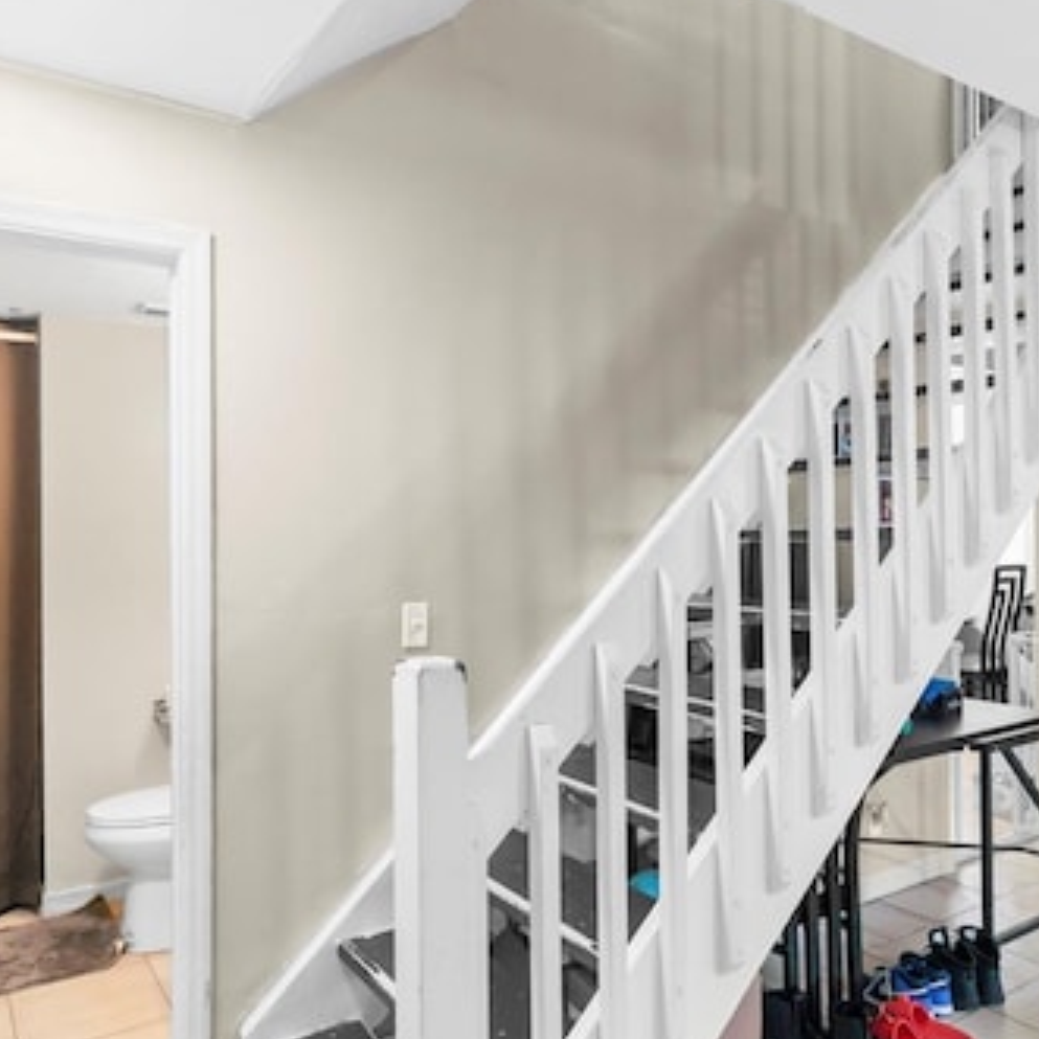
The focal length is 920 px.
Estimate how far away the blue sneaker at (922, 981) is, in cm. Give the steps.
Opposite edges: (891, 970), (955, 1007)
Actual size across the line of sight: about 20.9 cm
Apparent size = sqrt((955 - 891)^2 + (1007 - 970)^2) = 74 px
Distance from the camera = focal length * actual size / apparent size = 920 * 20.9 / 74 = 259.8 cm
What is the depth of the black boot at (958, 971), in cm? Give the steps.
Opposite edges: (938, 926), (975, 1009)
Actual size across the line of sight: about 26.5 cm
Apparent size = sqrt((975 - 938)^2 + (1009 - 926)^2) = 91 px
Distance from the camera = focal length * actual size / apparent size = 920 * 26.5 / 91 = 267.9 cm
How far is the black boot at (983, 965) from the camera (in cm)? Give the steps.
Opposite edges: (971, 925), (995, 1006)
Actual size across the line of sight: about 24.4 cm
Apparent size = sqrt((995 - 971)^2 + (1006 - 925)^2) = 84 px
Distance from the camera = focal length * actual size / apparent size = 920 * 24.4 / 84 = 267.2 cm
